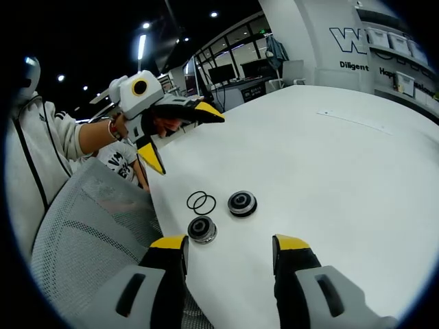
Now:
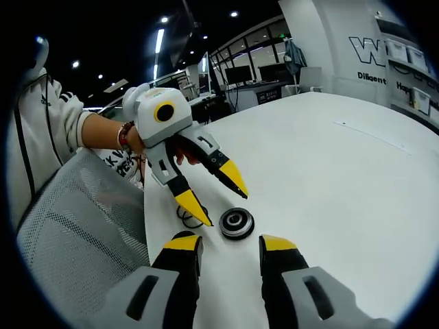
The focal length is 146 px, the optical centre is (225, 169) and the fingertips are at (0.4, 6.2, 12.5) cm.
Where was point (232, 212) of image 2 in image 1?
[237, 195]
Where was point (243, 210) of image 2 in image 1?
[247, 192]
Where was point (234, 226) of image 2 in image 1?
[240, 205]
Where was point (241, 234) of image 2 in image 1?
[246, 212]
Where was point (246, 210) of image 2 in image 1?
[249, 192]
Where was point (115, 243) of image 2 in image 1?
[133, 244]
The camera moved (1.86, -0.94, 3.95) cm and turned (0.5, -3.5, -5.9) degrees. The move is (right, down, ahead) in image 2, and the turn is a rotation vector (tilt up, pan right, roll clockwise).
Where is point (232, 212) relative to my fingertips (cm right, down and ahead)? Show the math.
In image 1: (237, 195)
Lens distortion: small
With the camera's turn undone = (237, 195) rotated by (-0.5, 3.5, 5.9) degrees = (243, 198)
Disparity in y = 198 - 212 = -14 px
Pixels from centre = 198 - 169 = 29 px
Depth = (focal length * move down - pixels from centre * move ahead) / disparity = (146 * (-0.94) - 29 * 3.95) / (-14) = (-137.24 - 114.55) / (-14) = -251.79 / (-14) = 18.0 cm
Right of the camera: about 0.8 cm
Down from the camera: about 5.5 cm
Offset = (right, down, depth) - fingertips = (0.8, 5.5, 18.0) - (0.4, 6.2, 12.5) = (0.4, -0.7, 5.5) cm
Between the fingers? no
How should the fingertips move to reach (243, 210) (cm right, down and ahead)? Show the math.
In image 1: (247, 192)
Lens distortion: too large to triangulate
Estimated depth: about 17.6 cm
Right of the camera: about 2.3 cm
Down from the camera: about 5.2 cm
Offset = (right, down, depth) - fingertips = (2.3, 5.2, 17.6) - (0.4, 6.2, 12.5) = (1.9, -1.0, 5.1) cm
Between the fingers? no
